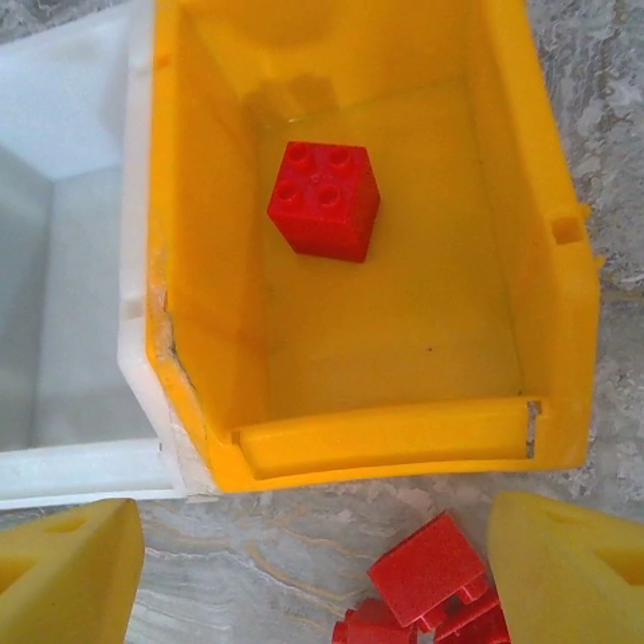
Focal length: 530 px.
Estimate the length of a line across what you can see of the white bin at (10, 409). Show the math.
True size ≈ 18.3 cm
Opposite edges: (3, 47), (34, 504)
Size in pixels = √((34 - 3)² + (504 - 47)²) = 458 px
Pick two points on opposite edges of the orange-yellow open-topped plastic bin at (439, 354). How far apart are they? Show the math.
True size ≈ 12.2 cm
Opposite edges: (149, 245), (588, 245)
Size in pixels = 588 - 149 = 439 px
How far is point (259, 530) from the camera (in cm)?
20.9
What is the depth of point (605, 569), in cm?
6.4
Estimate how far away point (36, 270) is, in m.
0.266
